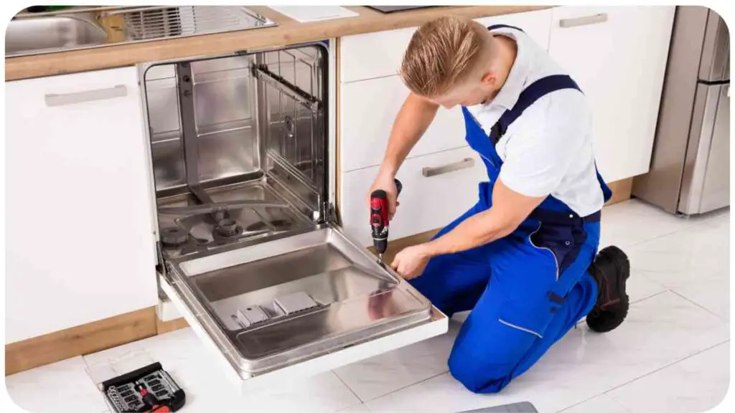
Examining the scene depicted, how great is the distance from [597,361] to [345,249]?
69 cm

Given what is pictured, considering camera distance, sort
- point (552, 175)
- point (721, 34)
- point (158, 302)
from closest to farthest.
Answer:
point (552, 175), point (158, 302), point (721, 34)

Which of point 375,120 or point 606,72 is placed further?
point 606,72

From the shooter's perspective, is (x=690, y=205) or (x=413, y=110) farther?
(x=690, y=205)

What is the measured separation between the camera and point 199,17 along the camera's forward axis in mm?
2219

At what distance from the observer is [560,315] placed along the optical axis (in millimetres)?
2137

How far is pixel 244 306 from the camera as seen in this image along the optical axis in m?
2.06

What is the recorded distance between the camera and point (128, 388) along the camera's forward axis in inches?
80.4

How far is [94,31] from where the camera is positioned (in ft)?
7.28

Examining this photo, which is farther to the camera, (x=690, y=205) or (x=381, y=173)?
(x=690, y=205)

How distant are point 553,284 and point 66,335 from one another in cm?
118

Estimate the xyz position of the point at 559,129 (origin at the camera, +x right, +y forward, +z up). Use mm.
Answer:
(397, 1829, 159)

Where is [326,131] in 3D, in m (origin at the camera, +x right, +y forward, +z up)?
(-0.11, 2.26, 0.19)

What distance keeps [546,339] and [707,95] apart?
1.12 metres

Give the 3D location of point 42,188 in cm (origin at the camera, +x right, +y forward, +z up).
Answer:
(-70, 191, 4)

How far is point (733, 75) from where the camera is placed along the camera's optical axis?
2607 mm

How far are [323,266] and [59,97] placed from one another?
76cm

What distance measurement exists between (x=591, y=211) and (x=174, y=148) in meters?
1.21

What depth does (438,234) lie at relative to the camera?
2.39 meters

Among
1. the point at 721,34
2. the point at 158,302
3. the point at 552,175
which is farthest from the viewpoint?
the point at 721,34

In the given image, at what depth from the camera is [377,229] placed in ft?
6.91

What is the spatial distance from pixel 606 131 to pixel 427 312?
1198mm

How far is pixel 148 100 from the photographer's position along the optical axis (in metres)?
2.46
